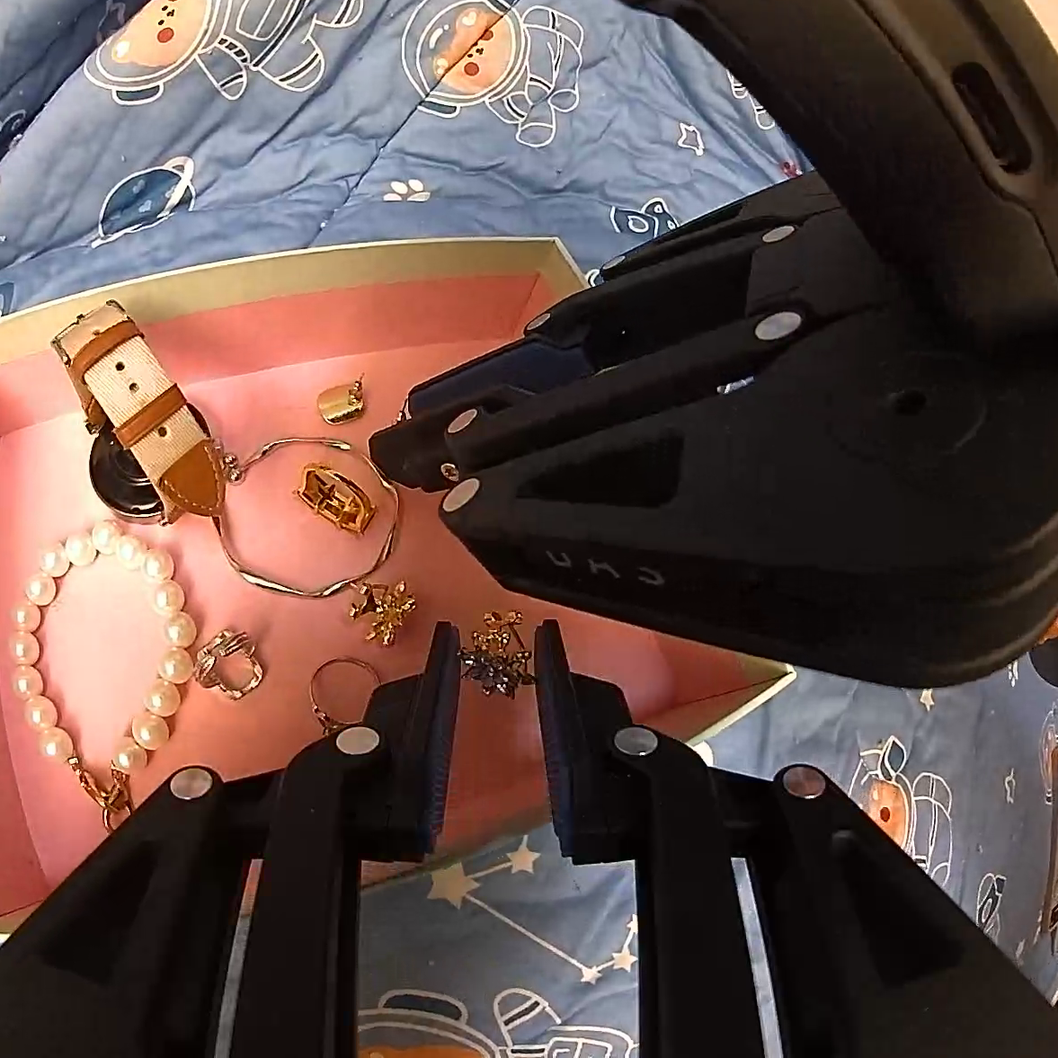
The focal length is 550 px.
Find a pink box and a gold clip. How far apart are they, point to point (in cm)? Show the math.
Pink box: pixel (254, 337), depth ~ 15.2 cm
Gold clip: pixel (329, 492), depth ~ 15.0 cm
Difference across the image ~ 5.5 cm
Depth difference = 15.2 - 15.0 = 0.2 cm
Total distance = sqrt(difference across the image**2 + depth difference**2) = sqrt(5.5**2 + 0.2**2) = 5.5 cm
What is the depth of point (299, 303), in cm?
14.9
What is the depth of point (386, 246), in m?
0.142
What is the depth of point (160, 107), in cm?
14.6
